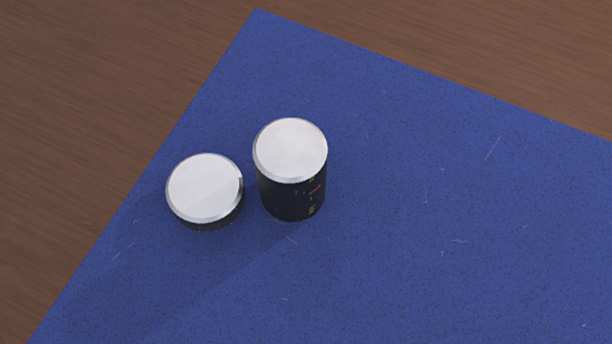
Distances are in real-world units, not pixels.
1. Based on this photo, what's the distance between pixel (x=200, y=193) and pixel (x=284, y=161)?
about 12.0 centimeters
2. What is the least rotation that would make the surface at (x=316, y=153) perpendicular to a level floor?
about 89 degrees
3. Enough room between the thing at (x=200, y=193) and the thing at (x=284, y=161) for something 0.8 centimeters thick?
yep
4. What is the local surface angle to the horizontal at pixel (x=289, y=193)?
about 90 degrees
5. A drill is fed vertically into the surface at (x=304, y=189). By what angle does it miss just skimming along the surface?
about 0 degrees
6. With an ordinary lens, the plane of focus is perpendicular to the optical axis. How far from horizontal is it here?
about 27 degrees
